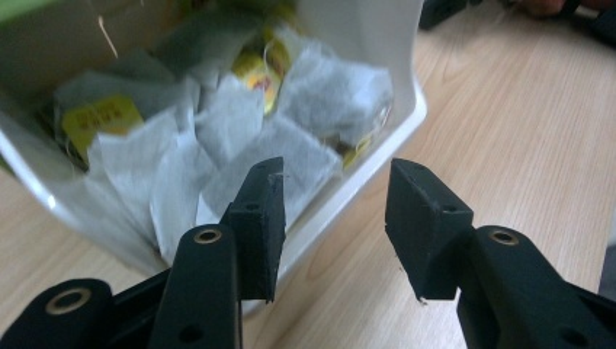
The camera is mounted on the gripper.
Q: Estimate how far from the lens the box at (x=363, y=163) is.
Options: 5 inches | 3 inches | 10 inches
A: 5 inches
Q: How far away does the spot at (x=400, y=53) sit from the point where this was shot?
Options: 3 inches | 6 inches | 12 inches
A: 6 inches
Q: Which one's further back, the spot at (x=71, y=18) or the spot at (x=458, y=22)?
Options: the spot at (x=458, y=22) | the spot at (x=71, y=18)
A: the spot at (x=458, y=22)
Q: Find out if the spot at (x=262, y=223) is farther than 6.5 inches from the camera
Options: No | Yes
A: No
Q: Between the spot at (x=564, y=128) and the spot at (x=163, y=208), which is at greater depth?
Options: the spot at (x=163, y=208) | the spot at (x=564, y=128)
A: the spot at (x=564, y=128)
